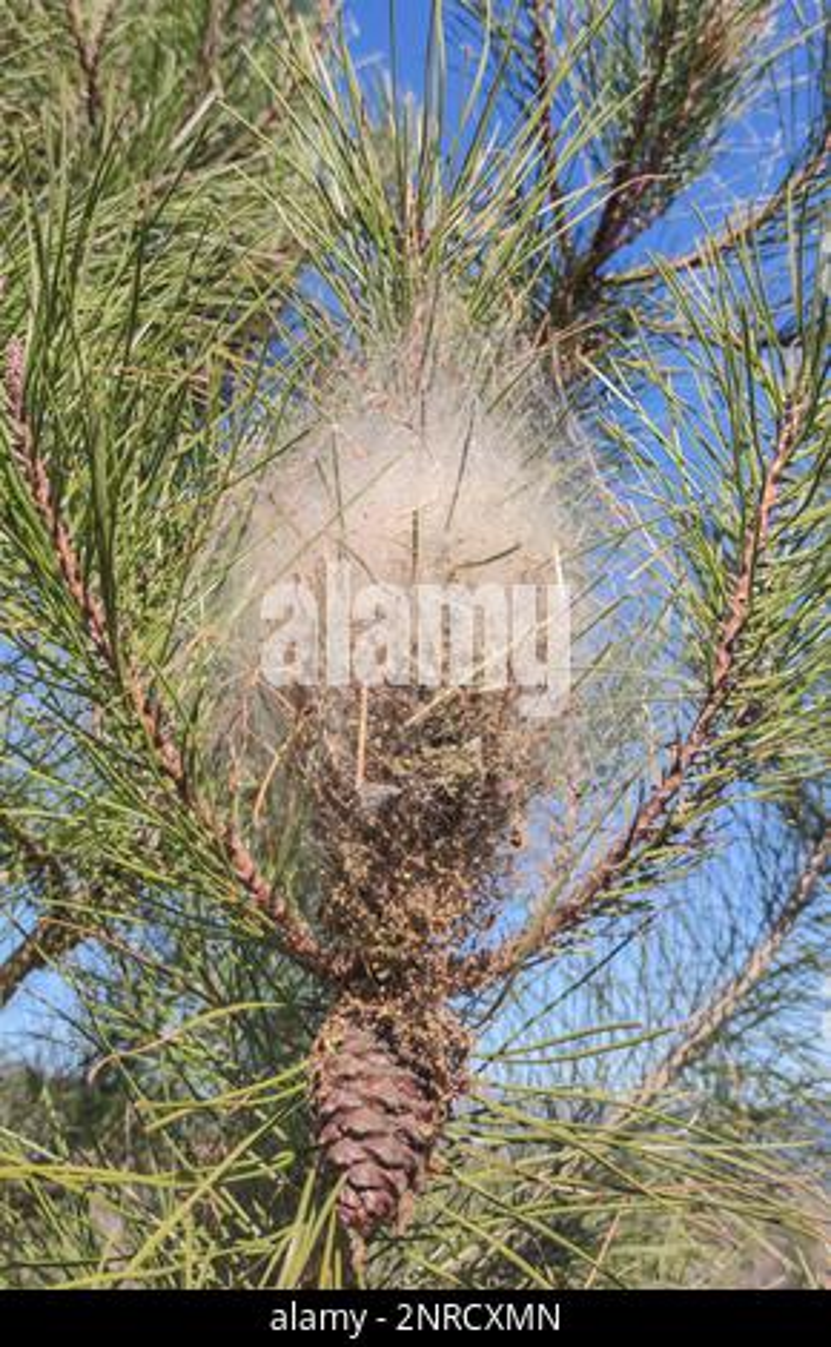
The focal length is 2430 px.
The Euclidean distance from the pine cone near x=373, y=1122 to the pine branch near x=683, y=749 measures 0.173 metres.
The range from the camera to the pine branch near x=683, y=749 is 0.874 metres.
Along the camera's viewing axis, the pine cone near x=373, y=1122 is 0.832 metres out.
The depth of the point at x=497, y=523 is 0.843 metres.
